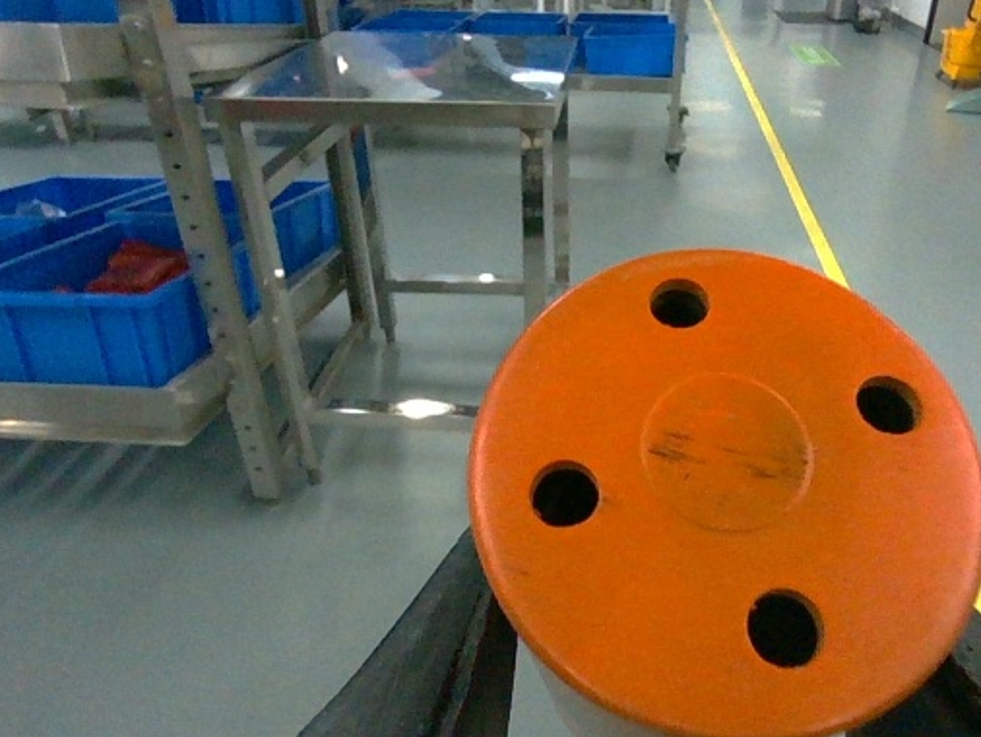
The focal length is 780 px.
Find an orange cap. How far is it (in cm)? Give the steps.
Position in the image: (729, 491)
Opposite edges: (485, 402), (975, 598)
Size in the image = √((975 - 485)² + (598 - 402)²) = 528 px
Physical size ≈ 4.5 cm
Distance = focal length · physical size / size in the image = 780 · 4.5 / 528 = 6.6 cm
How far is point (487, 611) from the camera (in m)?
0.071
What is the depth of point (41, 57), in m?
0.958
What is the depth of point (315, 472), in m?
1.573
